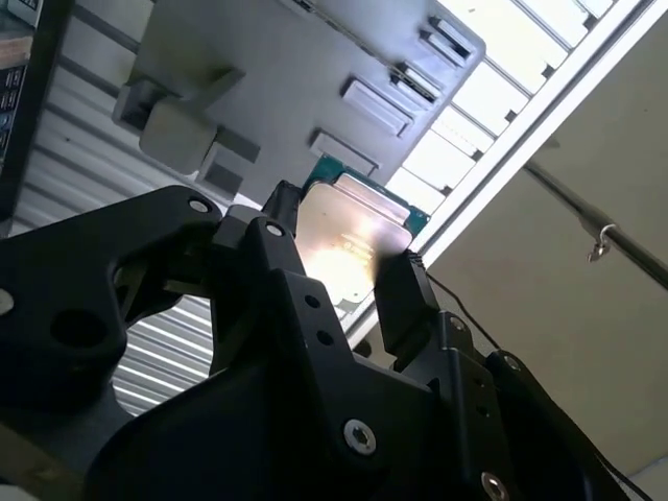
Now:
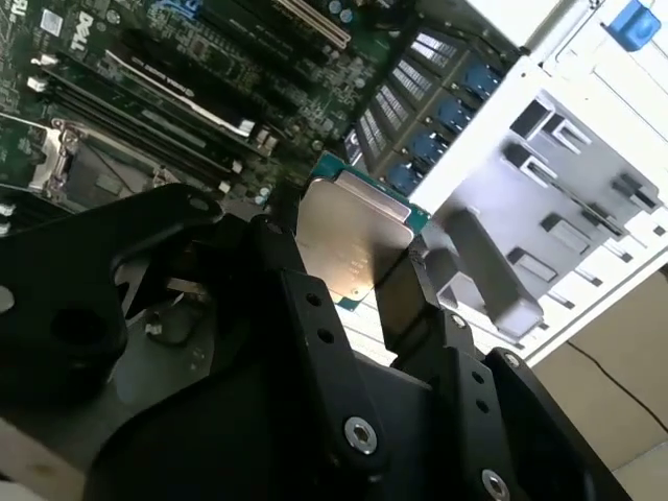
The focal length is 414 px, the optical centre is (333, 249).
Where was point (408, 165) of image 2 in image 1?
out of view
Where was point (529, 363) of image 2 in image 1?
hidden
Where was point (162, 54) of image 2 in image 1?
out of view
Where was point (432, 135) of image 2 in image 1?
out of view
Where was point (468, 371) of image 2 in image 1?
on the gripper
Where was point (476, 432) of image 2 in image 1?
on the gripper
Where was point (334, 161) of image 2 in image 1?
moved
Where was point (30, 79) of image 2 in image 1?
out of view
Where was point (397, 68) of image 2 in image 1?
out of view
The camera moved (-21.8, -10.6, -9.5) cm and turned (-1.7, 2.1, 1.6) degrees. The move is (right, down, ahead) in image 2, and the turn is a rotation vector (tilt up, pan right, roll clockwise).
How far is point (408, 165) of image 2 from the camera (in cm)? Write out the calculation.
In image 1: out of view, so can't triangulate
Depth by eye ≈ 22.6 cm
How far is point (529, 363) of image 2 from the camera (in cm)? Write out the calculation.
In image 1: hidden, so can't triangulate
Depth by eye ≈ 53.6 cm
